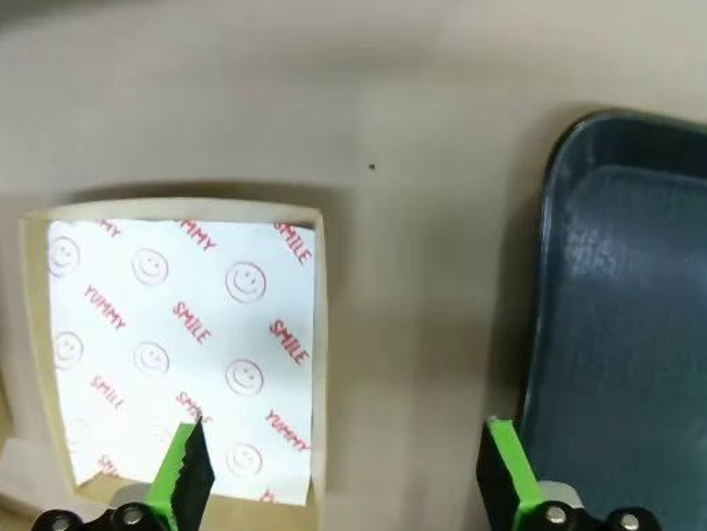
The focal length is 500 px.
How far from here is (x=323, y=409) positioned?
0.685ft

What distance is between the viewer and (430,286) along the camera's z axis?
20.0 centimetres

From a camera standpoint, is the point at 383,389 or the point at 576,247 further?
the point at 383,389

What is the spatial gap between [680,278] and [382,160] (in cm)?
14.0

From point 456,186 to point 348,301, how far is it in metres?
0.064

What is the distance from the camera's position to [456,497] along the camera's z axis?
220 mm

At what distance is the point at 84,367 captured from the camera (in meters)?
0.218

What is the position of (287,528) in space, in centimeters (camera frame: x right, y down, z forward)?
(-3.2, 13.2, 22.4)

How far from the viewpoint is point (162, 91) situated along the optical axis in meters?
0.192

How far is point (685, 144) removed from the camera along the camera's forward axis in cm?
15.9

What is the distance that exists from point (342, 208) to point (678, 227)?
0.145 m

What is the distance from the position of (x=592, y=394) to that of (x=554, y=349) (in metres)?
0.031

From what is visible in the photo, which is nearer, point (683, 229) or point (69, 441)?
point (683, 229)

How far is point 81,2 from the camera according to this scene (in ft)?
0.610

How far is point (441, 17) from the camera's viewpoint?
17.8 centimetres

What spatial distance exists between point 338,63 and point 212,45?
0.053m

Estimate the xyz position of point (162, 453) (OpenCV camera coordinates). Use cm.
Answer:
(-9.7, 9.5, 22.7)

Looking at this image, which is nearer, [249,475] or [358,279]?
[358,279]

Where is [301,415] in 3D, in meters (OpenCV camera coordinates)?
(-0.023, 0.068, 0.217)

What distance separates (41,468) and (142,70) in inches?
9.32

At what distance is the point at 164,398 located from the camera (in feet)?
0.726
